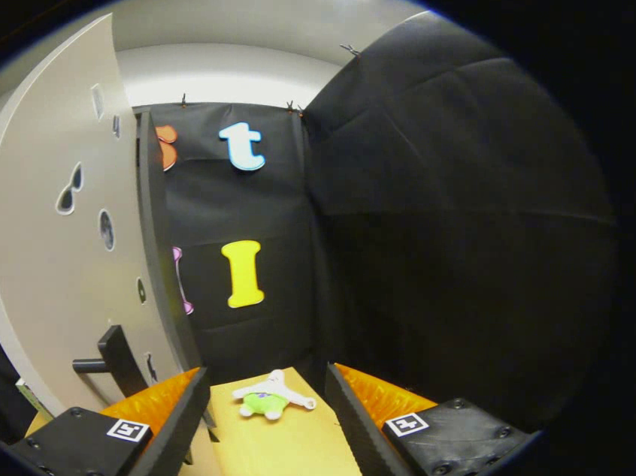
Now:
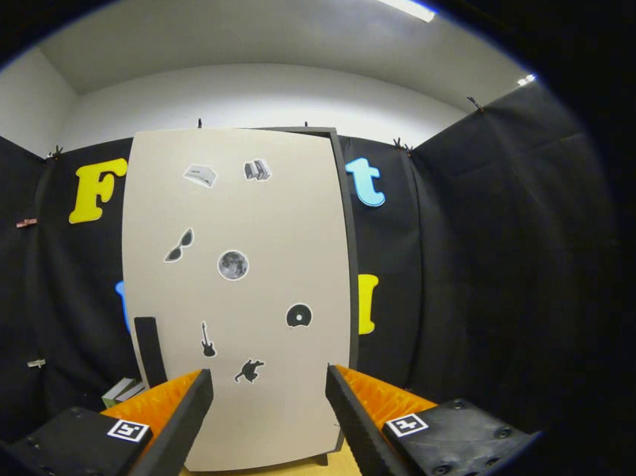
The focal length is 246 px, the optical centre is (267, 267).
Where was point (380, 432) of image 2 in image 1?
on the gripper
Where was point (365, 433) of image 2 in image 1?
on the gripper
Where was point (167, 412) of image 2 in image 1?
on the gripper
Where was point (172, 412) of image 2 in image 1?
on the gripper
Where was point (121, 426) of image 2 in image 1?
on the gripper
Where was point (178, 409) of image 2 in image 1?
on the gripper
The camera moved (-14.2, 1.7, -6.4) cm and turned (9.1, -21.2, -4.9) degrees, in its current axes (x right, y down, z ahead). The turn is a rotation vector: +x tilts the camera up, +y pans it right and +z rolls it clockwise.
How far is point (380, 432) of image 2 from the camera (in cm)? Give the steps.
Same point in image 1: it moves with the camera, so can't triangulate
Depth by eye ≈ 6.8 cm
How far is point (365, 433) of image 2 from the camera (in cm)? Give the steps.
Same point in image 1: it moves with the camera, so can't triangulate
Depth by eye ≈ 7.0 cm
